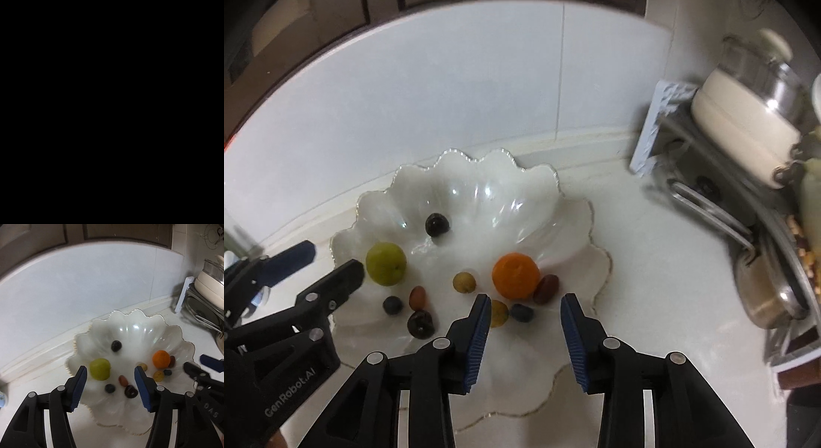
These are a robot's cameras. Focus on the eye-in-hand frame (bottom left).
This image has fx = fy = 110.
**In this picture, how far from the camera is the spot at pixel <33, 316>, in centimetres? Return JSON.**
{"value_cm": 17.5}

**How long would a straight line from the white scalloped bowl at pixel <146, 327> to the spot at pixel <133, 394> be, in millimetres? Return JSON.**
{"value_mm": 177}

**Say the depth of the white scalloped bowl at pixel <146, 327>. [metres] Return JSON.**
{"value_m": 0.281}

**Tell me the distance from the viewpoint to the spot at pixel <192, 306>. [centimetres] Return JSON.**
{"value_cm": 38.3}

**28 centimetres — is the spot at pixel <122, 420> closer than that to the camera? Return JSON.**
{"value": true}

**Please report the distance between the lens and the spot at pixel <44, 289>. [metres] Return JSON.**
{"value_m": 0.156}

